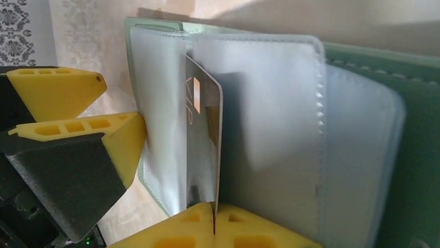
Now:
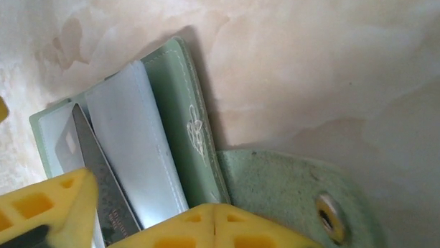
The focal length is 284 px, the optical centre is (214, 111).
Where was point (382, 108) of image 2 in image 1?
out of view
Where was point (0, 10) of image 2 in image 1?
out of view
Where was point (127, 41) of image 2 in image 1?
[269, 24]
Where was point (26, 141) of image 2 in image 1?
hidden
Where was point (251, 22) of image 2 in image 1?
out of view
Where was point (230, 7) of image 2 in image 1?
out of view
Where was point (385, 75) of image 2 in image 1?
out of view
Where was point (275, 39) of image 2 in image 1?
out of view
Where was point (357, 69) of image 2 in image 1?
out of view
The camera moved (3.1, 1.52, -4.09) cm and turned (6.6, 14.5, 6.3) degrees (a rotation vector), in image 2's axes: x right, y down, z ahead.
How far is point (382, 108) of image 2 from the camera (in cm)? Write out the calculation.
In image 1: out of view, so can't triangulate
Depth by eye ≈ 6.5 cm
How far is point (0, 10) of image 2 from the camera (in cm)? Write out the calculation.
In image 1: out of view, so can't triangulate
Depth by eye ≈ 23.4 cm
